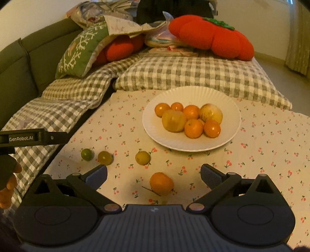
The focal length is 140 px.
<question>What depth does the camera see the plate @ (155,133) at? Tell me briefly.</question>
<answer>278 mm from the camera.</answer>
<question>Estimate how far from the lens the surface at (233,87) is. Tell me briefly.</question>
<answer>Somewhere near 356 mm.</answer>
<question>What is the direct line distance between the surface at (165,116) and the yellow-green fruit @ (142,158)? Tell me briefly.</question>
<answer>The distance is about 92 mm.</answer>
